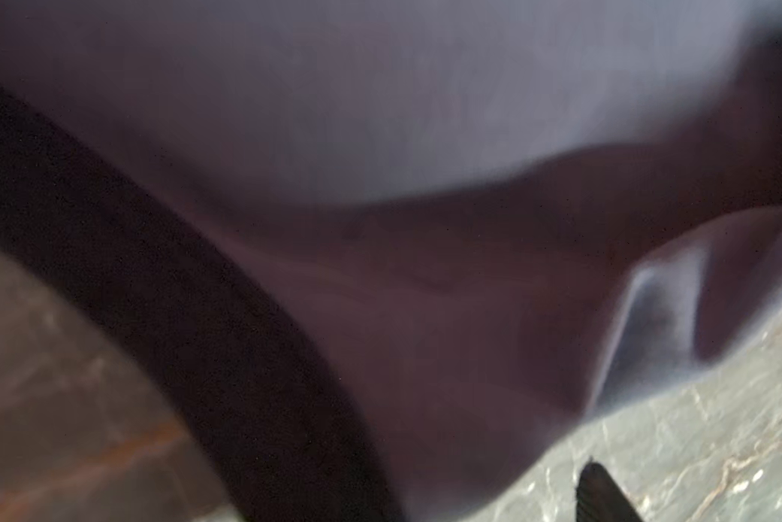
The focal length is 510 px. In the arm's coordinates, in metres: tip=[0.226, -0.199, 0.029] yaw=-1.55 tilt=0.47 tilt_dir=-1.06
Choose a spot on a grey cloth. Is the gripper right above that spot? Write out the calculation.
Grey cloth: pixel (544, 47)
Going straight down, the gripper lands at: (423, 427)
Offset right in the picture ≈ 0.023 m
Offset up in the picture ≈ 0.075 m
Picture right, in the arm's axes = (cos(yaw), sin(yaw)) = (cos(-1.55), sin(-1.55)) = (0.021, -1.000)
Picture up, in the arm's axes = (-sin(yaw), cos(yaw)) = (1.000, 0.021)
Move = offset right × picture right + offset up × picture up = 0.023 × (0.021, -1.000) + 0.075 × (1.000, 0.021) = (0.075, -0.021) m
New position = tip + move = (0.226, -0.199) + (0.075, -0.021) = (0.301, -0.220) m
Length of the move = √(0.075² + (-0.021)²) = 0.078 m
Lined up (within 0.02 m)? 0.078 ≥ 0.02, so no
